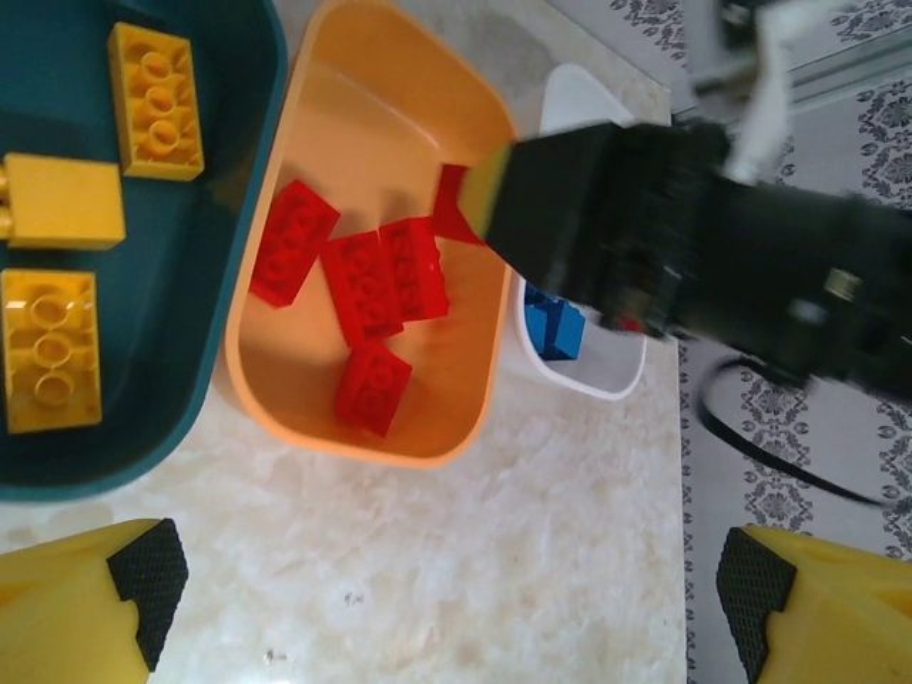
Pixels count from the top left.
Q: How far must I translate sideways so my jaws align with the blue brick at x=555, y=328? Use centimeters.
A: right 8.2
Q: Lateral offset, tool tip to the white tub at x=606, y=382? Use centimeters.
A: right 12.5
Q: I'd like the distance from the camera to the white tub at x=606, y=382. Use centimeters. Number only.
A: 45.2
Q: Is the blue brick at x=555, y=328 still farther away than 77 centimeters along the line the tool tip is pointing? (yes/no)
A: no
